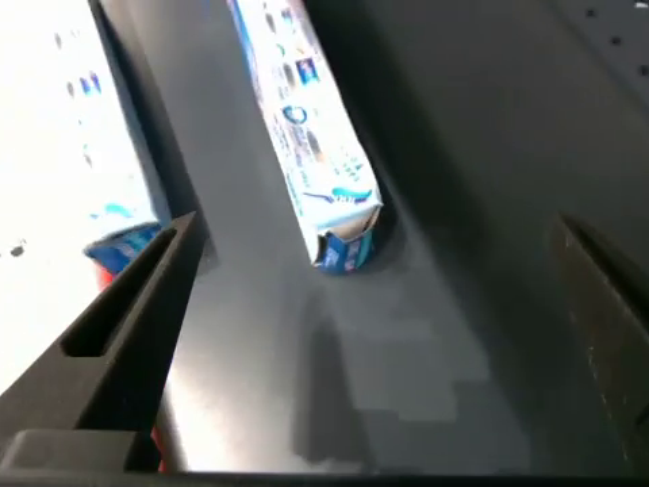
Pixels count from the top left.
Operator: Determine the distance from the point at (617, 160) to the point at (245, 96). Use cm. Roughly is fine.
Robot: 21 centimeters
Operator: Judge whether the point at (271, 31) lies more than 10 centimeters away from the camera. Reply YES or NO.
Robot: YES
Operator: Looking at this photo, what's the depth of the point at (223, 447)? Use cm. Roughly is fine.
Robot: 19 centimeters
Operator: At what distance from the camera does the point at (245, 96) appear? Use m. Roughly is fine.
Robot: 0.26 meters
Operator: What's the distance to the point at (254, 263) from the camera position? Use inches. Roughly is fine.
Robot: 9 inches
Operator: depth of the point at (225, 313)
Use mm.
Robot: 209 millimeters
